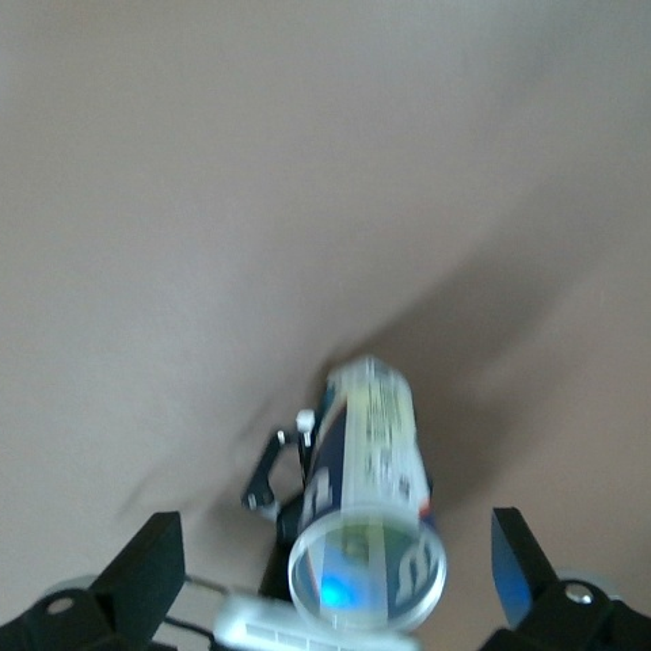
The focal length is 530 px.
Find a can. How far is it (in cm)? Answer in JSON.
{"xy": [360, 478], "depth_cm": 26.5}
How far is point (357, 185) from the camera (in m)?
0.376
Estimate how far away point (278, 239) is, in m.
0.392
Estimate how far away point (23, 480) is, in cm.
47.5
